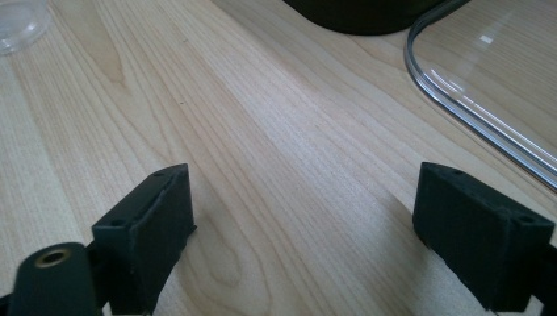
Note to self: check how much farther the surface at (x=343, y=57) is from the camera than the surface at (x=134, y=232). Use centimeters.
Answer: 8.3
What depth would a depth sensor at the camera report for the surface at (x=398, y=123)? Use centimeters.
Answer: 12.0
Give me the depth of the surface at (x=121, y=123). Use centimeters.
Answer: 12.0
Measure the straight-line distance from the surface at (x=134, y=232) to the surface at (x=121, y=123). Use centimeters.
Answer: 8.0
